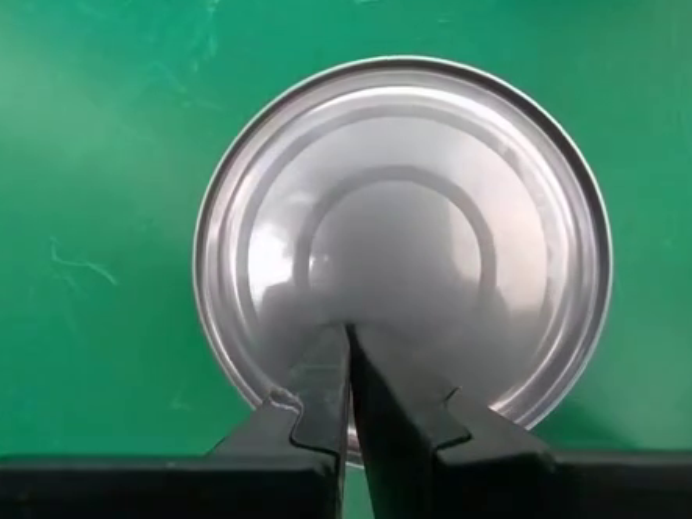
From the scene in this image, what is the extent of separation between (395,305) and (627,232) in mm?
53

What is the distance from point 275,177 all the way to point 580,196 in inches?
2.60

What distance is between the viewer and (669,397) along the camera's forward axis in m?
0.118

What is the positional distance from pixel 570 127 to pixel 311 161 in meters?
0.056

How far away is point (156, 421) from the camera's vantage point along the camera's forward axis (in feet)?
0.379

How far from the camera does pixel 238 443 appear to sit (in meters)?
0.060

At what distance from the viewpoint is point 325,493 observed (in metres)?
0.036

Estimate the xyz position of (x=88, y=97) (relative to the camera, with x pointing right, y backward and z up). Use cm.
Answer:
(-5.8, -11.0, 3.6)

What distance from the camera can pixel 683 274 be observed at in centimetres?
11.6

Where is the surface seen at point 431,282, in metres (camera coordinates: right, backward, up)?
(0.019, -0.114, -0.005)

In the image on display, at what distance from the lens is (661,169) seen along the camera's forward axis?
0.375 feet

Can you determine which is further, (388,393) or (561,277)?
(561,277)

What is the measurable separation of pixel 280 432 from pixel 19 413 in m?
0.088

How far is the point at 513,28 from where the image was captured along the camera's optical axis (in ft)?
0.366

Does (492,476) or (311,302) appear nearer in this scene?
(492,476)

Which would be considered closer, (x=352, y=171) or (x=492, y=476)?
(x=492, y=476)

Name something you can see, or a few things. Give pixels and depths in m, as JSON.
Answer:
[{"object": "silver-topped tuna can", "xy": [405, 244], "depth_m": 0.113}]

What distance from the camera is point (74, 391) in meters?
0.114
